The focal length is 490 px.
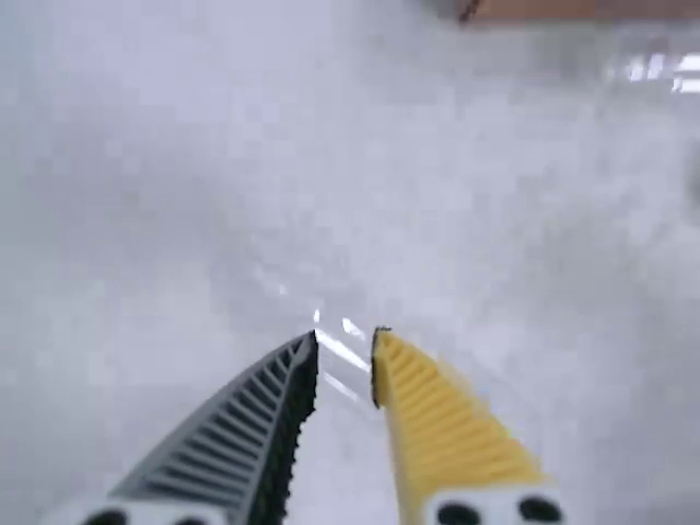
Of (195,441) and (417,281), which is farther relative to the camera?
(417,281)

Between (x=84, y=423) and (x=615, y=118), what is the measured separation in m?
0.237

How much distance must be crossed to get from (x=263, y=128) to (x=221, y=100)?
0.018 m

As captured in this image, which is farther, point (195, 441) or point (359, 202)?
point (359, 202)

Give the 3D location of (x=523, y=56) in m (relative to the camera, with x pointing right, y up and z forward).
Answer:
(0.063, 0.077, 0.183)

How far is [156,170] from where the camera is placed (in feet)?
0.607

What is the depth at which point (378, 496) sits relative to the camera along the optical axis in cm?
20.4

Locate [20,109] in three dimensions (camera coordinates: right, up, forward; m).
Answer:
(-0.122, 0.057, 0.182)

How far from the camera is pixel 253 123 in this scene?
7.24 inches

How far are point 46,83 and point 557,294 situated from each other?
0.208 metres

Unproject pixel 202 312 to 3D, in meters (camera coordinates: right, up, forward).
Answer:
(-0.058, -0.019, 0.191)

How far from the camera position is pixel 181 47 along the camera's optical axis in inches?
7.13

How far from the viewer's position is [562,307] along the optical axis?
19.4cm

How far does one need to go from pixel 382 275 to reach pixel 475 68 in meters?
0.084

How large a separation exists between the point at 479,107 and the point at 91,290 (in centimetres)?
16.3

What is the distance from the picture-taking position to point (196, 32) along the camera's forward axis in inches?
7.12

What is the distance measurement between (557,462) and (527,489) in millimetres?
144

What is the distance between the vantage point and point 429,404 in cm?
10.3

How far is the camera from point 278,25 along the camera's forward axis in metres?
0.181

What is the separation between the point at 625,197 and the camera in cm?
18.9
